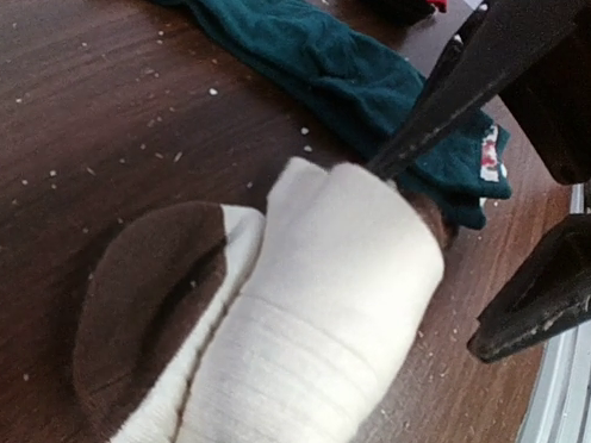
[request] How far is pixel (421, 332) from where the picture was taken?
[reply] 0.14 m
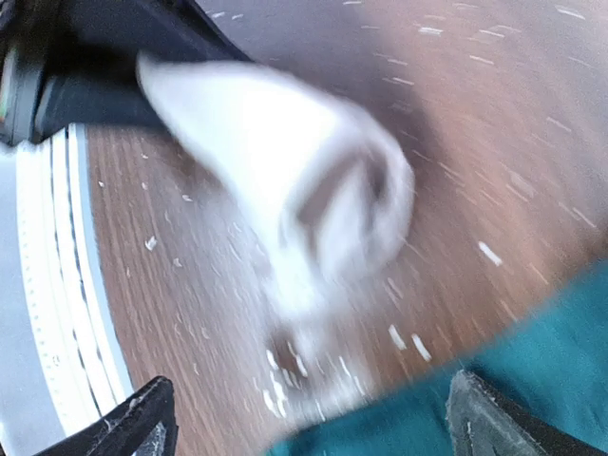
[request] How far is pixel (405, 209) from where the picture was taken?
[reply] 0.12 m
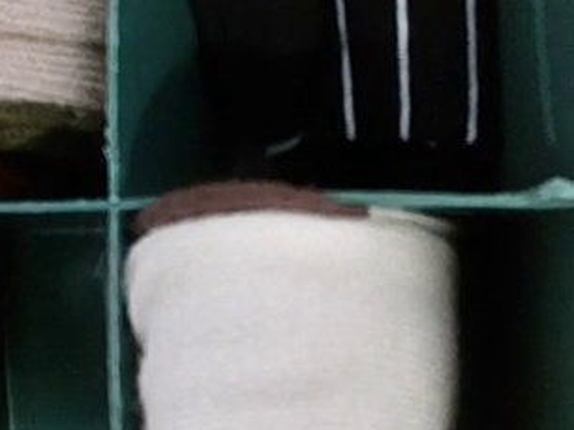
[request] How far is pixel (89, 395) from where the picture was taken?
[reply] 0.14 m
